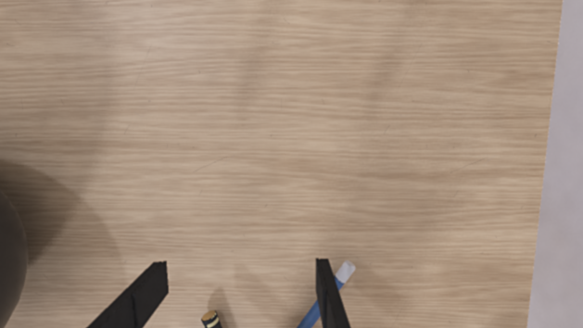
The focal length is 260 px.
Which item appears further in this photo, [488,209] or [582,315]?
[582,315]

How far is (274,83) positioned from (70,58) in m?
0.131

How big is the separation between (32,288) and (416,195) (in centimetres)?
27.4

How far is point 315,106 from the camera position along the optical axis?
0.555 ft

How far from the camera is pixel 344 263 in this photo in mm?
176

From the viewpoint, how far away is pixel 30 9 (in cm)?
16.5

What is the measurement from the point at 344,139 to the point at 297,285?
0.105 metres

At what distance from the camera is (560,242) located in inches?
20.08

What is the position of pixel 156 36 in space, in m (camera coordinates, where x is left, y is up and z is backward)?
(0.085, 0.080, -0.166)

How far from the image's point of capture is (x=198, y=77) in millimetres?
168

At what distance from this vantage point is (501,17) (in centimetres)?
16.2

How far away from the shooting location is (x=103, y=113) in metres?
0.171

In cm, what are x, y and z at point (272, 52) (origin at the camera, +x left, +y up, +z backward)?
(1.2, 7.0, -16.6)

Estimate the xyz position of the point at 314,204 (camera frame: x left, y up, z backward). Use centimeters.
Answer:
(-1.6, -2.7, -17.6)

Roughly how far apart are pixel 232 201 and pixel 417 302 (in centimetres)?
14.5

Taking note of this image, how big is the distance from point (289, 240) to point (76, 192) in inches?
5.80

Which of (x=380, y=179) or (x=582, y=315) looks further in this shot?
(x=582, y=315)

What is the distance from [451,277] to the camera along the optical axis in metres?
0.181

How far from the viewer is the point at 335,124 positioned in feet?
0.559

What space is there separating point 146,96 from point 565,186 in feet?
2.292
